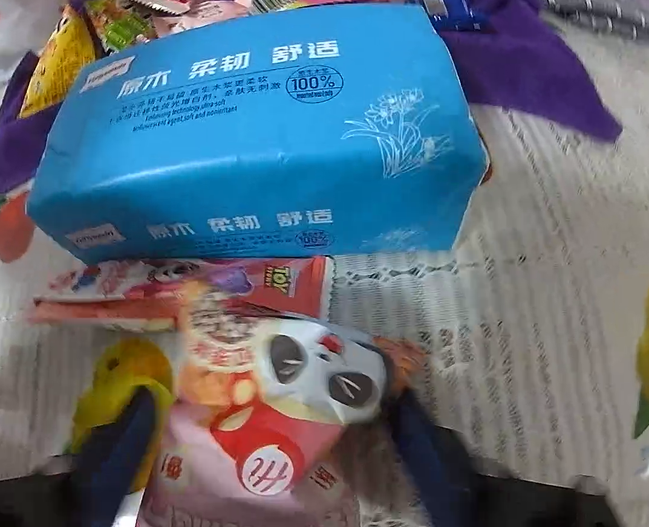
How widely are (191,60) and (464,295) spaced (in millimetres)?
130

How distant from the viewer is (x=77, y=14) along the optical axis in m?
0.161

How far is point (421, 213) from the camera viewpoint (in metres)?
0.115

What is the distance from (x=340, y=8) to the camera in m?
0.119

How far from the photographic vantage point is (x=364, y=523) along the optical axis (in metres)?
0.101

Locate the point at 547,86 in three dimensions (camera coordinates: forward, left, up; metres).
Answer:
(0.150, -0.116, 0.091)

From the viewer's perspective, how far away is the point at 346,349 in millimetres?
93

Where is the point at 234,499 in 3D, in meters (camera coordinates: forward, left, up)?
(0.067, 0.018, -0.051)

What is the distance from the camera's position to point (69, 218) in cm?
10.5

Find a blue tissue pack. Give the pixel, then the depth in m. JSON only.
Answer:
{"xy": [259, 137], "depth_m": 0.095}

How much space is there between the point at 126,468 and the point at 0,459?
0.128 metres

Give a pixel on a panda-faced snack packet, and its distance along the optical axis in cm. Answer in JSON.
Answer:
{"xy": [301, 366], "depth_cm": 8.8}

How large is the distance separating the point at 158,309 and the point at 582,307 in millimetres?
164

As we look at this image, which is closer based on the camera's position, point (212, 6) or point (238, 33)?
point (238, 33)

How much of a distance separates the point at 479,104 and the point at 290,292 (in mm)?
139

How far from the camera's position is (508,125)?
16.4cm

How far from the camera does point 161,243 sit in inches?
4.89

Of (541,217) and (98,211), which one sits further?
(541,217)

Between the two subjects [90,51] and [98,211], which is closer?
[98,211]
